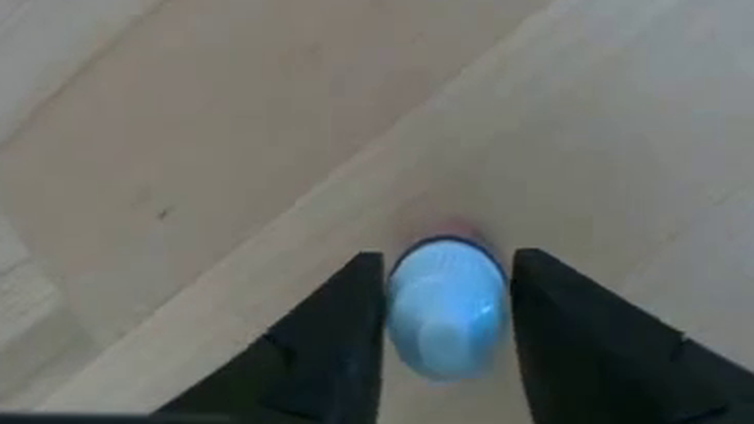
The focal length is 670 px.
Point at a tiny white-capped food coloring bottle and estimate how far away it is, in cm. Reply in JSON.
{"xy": [445, 309], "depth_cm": 8.6}
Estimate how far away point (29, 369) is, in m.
0.13
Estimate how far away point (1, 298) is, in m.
0.14
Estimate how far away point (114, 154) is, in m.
0.13
